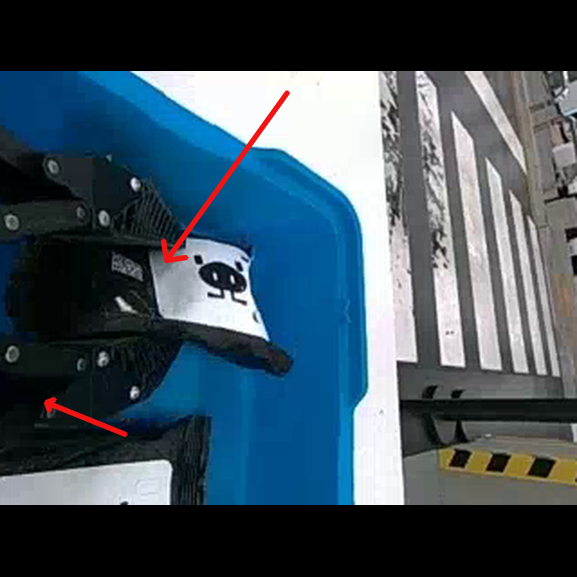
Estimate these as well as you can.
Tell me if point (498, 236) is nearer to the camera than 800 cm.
Yes
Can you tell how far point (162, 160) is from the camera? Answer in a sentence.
Point (162, 160) sits 18.5 cm from the camera.
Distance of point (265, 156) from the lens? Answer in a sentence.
From the lens, point (265, 156) is about 19.9 cm away.
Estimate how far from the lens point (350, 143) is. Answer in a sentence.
Along the camera's viewing axis, point (350, 143) is 40.9 cm out.
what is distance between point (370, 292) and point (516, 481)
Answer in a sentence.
The segment joining point (370, 292) and point (516, 481) has a length of 192.1 cm.
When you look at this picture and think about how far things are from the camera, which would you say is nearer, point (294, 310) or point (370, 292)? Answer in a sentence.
The nearer to the camera, of point (294, 310) and point (370, 292), is point (294, 310).
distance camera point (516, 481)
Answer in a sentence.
From the lens, point (516, 481) is about 176.4 cm away.
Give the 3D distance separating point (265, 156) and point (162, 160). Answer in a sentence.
The segment joining point (265, 156) and point (162, 160) has a length of 5.0 cm.
